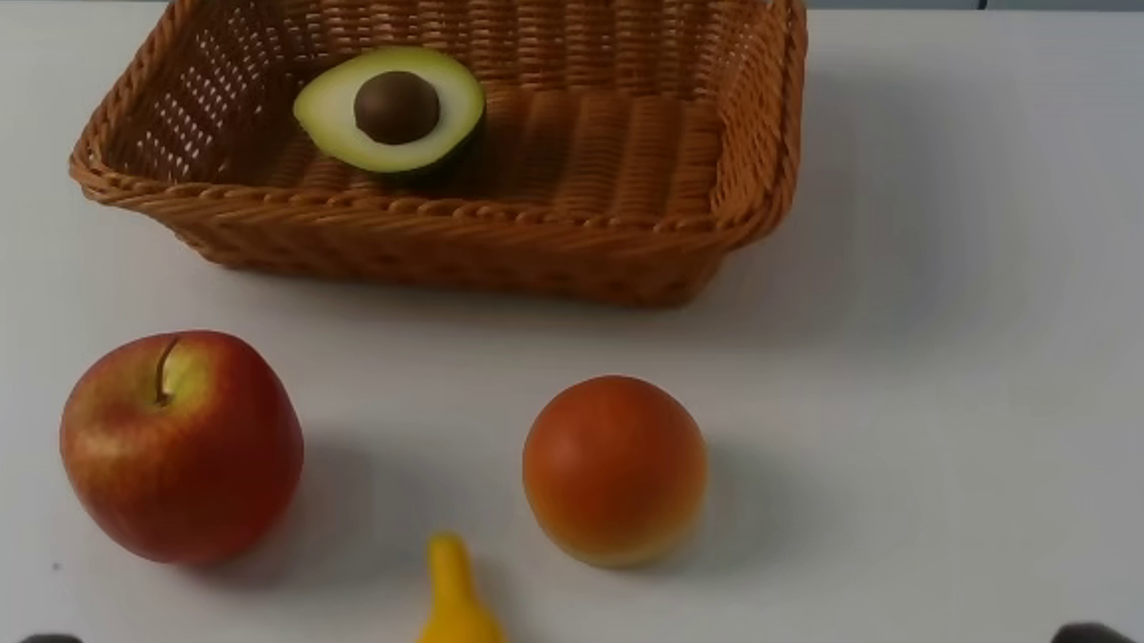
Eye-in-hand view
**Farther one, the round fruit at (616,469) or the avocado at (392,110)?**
the avocado

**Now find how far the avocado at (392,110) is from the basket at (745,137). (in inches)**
6.3in

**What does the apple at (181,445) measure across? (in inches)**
3.0in

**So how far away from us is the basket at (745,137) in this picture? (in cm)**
54.6cm

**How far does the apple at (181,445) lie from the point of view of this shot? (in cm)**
39.4cm

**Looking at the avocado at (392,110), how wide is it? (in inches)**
3.2in

